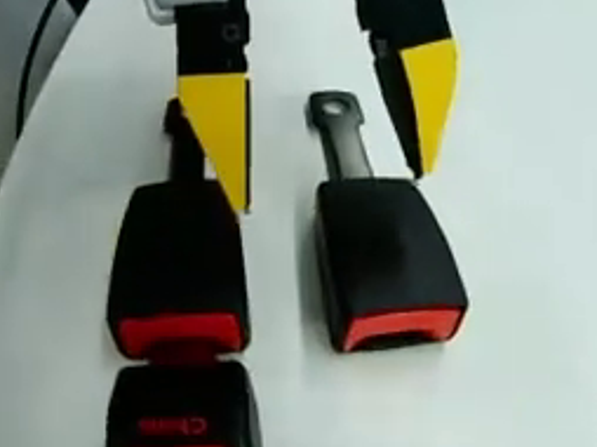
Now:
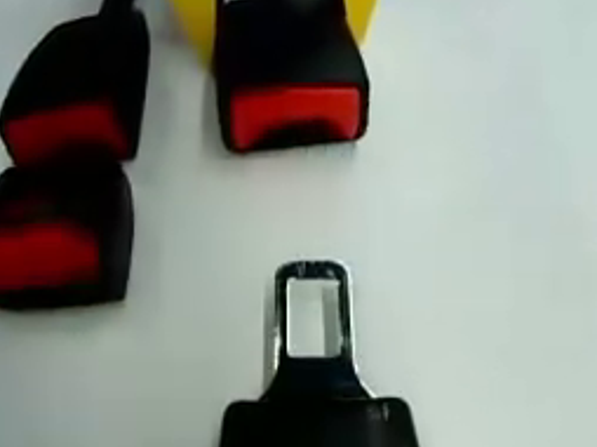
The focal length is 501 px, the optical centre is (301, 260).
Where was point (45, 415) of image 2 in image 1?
out of view
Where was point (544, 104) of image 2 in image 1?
[590, 282]
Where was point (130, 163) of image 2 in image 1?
[245, 361]
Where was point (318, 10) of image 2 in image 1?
[409, 199]
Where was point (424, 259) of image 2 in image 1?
out of view
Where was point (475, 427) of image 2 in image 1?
out of view
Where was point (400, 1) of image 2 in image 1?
[463, 171]
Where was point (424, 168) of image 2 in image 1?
[502, 360]
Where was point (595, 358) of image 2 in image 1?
out of view
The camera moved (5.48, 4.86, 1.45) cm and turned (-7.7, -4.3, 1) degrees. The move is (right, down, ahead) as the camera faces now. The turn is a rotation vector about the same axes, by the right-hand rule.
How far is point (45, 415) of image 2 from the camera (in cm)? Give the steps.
Match in image 1: out of view, so can't triangulate
Depth by eye: about 13.9 cm
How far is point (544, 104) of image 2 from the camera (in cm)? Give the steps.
Match in image 1: (590, 282)
Lens distortion: too large to triangulate
Depth by eye: about 19.7 cm
